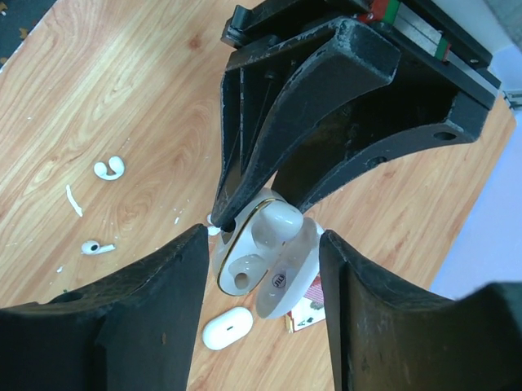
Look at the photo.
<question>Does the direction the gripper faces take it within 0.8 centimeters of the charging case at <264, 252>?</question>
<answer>No.</answer>
